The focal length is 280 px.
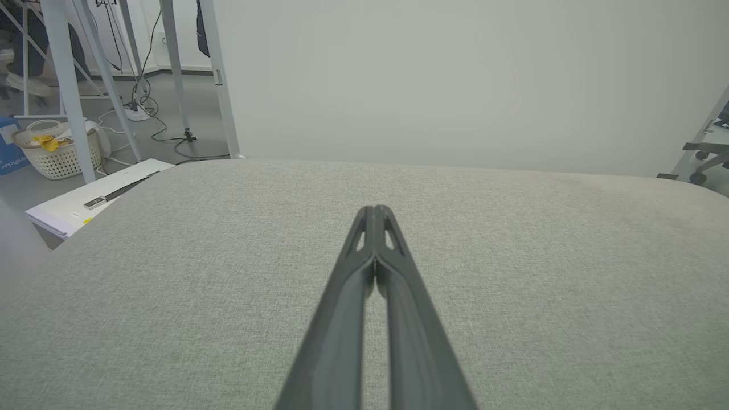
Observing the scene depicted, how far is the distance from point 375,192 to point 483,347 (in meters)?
0.212

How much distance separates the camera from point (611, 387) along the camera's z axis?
0.593 feet

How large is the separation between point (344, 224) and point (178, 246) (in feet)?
0.540

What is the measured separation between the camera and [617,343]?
206 mm

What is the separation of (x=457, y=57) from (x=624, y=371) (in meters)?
0.541

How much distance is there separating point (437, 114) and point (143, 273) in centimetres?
57.5

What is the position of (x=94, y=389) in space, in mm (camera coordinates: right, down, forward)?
(-170, 123, 164)

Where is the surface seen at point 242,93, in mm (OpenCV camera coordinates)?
(-266, -228, 611)

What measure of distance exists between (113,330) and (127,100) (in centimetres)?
206.8

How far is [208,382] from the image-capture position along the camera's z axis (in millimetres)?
173

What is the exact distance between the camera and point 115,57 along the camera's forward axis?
6.139 feet

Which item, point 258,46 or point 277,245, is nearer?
point 277,245

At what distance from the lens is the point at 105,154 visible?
1.050 m

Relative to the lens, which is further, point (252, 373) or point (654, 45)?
point (654, 45)

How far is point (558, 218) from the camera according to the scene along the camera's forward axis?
0.337 metres

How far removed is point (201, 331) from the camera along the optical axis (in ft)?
0.651

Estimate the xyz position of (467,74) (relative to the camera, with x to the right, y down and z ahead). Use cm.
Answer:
(21.4, -25.0, 56.4)

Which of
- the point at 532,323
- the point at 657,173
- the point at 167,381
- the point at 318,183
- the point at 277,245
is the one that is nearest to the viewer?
the point at 167,381

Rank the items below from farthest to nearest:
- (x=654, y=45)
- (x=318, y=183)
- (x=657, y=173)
(x=657, y=173) → (x=654, y=45) → (x=318, y=183)

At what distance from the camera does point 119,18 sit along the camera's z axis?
1716 millimetres

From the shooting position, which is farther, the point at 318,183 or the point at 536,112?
the point at 536,112

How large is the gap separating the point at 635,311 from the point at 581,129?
522mm

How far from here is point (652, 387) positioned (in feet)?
0.594
